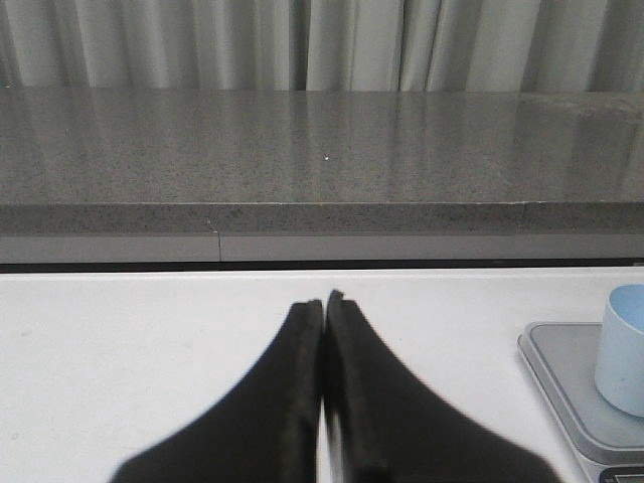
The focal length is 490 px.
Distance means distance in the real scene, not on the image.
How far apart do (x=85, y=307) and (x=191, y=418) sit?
214 mm

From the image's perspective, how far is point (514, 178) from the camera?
0.665 m

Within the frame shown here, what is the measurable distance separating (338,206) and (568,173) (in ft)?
1.102

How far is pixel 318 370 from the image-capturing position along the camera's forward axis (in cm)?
9.8

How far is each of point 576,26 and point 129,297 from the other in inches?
44.55

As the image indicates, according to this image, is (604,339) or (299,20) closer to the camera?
(604,339)

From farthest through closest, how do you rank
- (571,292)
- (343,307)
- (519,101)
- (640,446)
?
(519,101), (571,292), (640,446), (343,307)

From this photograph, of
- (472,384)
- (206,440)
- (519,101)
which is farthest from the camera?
(519,101)

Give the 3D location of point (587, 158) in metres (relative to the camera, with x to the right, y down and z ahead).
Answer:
(0.394, -0.091, 0.742)

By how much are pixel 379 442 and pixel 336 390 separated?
29 mm

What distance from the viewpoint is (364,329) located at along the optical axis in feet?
0.342

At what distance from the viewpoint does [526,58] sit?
114.5 centimetres

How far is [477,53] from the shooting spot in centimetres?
118.7

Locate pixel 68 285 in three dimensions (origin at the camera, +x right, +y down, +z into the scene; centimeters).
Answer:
(-30.2, 7.9, 59.1)

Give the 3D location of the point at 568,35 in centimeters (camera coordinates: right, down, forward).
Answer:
(57.7, -43.2, 117.2)

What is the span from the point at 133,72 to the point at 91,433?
0.943 metres

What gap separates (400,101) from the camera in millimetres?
1073

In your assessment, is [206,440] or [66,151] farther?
[66,151]

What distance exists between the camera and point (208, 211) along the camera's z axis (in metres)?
0.585

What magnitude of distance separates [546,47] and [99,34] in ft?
3.381

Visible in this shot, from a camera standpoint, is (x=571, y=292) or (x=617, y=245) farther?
(x=617, y=245)

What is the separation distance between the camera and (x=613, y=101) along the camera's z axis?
43.15 inches

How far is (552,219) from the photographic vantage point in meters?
0.606
